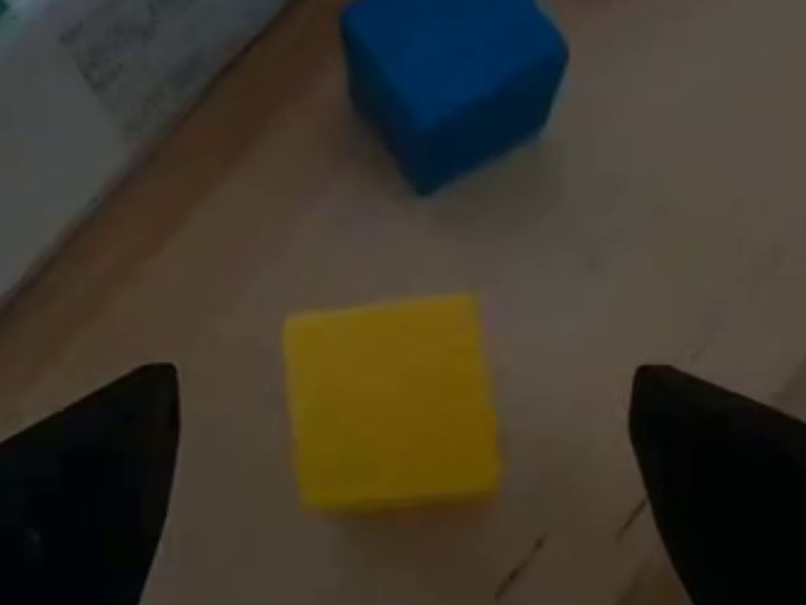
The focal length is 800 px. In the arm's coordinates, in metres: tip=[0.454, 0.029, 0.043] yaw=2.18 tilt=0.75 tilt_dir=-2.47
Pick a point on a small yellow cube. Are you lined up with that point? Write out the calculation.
Small yellow cube: at (390, 400)
Going straight down, the gripper lands at: (417, 420)
Offset right in the image ≈ -0.004 m
Offset up in the image ≈ 0.003 m
Image right, in the arm's axes = (cos(yaw), sin(yaw)) = (cos(2.18), sin(2.18)) = (-0.572, 0.820)
Image up, in the arm's axes = (-sin(yaw), cos(yaw)) = (-0.820, -0.572)
Move = offset right × image right + offset up × image up = -0.004 × (-0.572, 0.820) + 0.003 × (-0.820, -0.572) = (0.000, -0.005) m
Goal = tip + move = (0.454, 0.029) + (0.000, -0.005) = (0.454, 0.024) m
Distance to move = √(0.000² + (-0.005)²) = 0.005 m
Lined up (within 0.02 m)? 0.005 < 0.02, so yes
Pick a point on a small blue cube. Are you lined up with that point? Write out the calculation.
Small blue cube: at (454, 62)
Going straight down, the gripper lands at: (417, 420)
Offset right in the image ≈ 0.008 m
Offset up in the image ≈ 0.060 m
Image right, in the arm's axes = (cos(yaw), sin(yaw)) = (cos(2.18), sin(2.18)) = (-0.572, 0.820)
Image up, in the arm's axes = (-sin(yaw), cos(yaw)) = (-0.820, -0.572)
Move = offset right × image right + offset up × image up = 0.008 × (-0.572, 0.820) + 0.060 × (-0.820, -0.572) = (-0.054, -0.028) m
Goal = tip + move = (0.454, 0.029) + (-0.054, -0.028) = (0.400, 0.001) m
Distance to move = √((-0.054)² + (-0.028)²) = 0.061 m
Lined up (within 0.02 m)? 0.061 ≥ 0.02, so no
